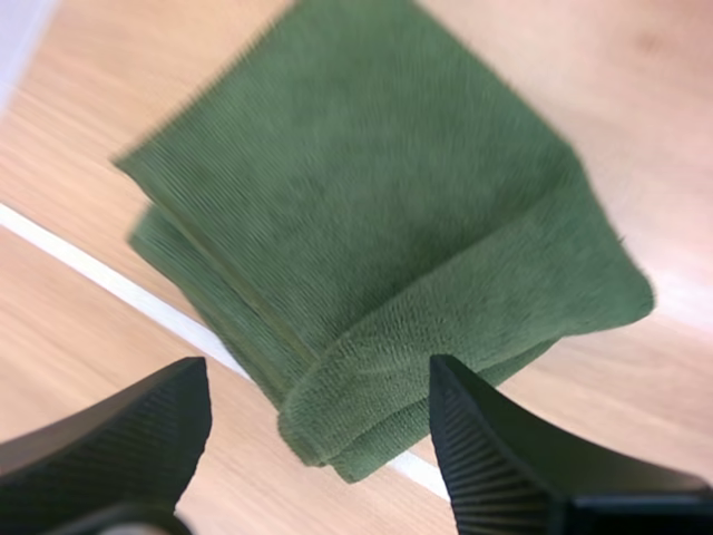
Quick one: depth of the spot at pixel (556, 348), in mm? Depth: 226 mm.
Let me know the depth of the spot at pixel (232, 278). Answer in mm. Close to 244 mm.
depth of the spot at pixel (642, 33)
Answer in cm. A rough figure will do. 23 cm, roughly.
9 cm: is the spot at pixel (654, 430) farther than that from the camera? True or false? True
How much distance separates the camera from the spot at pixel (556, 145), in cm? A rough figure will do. Depth: 22 cm.
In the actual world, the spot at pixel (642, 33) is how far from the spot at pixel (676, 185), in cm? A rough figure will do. Best guess: 8 cm.
